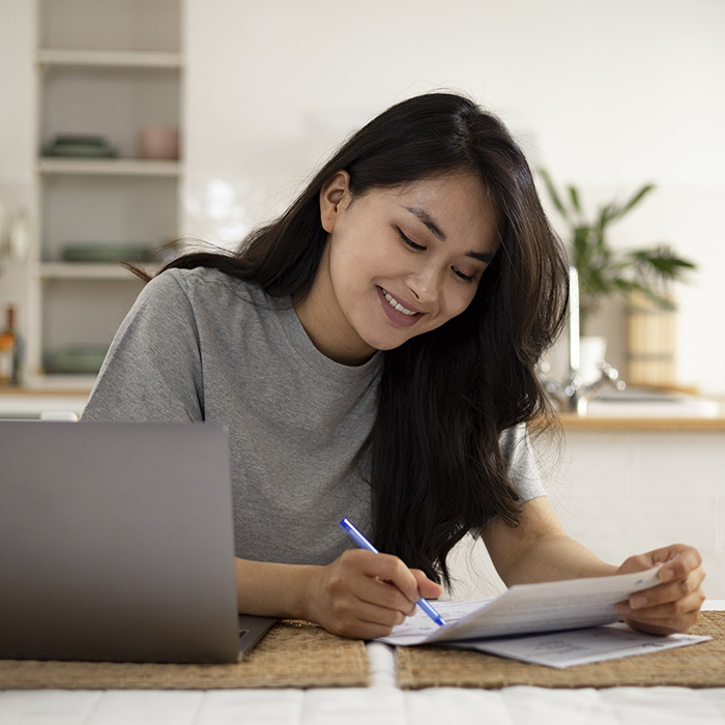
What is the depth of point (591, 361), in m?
2.867
